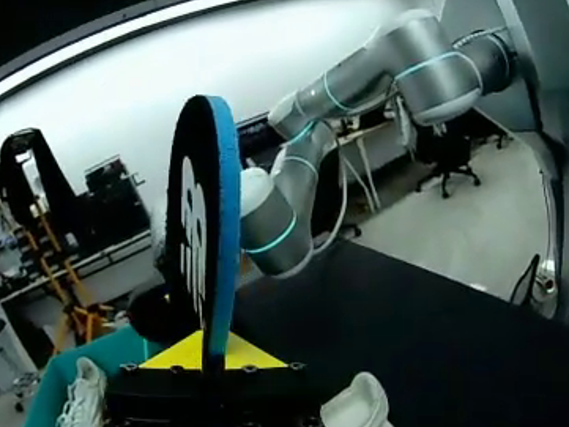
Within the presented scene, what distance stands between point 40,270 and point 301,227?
277.1 cm

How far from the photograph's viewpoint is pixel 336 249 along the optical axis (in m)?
1.08

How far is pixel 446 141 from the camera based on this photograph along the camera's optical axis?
3.12m

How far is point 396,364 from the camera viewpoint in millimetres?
547

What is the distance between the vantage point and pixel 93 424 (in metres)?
0.49

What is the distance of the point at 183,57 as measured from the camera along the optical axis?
293.3 centimetres

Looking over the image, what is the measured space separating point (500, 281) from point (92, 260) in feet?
9.84

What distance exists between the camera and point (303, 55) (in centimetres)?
343.7

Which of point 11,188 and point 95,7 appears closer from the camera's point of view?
point 11,188

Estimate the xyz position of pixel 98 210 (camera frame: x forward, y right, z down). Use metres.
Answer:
(2.421, -1.509, -0.020)

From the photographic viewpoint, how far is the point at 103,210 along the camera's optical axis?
7.998 feet

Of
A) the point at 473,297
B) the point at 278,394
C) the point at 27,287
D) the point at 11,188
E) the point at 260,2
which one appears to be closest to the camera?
the point at 278,394

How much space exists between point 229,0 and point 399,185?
8.681ft

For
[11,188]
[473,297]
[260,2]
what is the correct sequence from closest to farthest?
[473,297], [11,188], [260,2]

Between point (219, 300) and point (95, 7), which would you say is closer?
point (219, 300)

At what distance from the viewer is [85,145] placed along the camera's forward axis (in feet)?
8.73

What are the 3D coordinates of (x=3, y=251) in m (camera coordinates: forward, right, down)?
(2.416, -2.728, 0.408)

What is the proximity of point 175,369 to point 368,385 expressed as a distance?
0.41 meters

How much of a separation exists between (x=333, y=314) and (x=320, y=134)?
0.41 meters

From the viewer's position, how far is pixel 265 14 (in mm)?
3216

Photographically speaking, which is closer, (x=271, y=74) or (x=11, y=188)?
(x=11, y=188)

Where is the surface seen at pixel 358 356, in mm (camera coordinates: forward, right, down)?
(603, 155, 277)

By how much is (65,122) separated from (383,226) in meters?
3.09
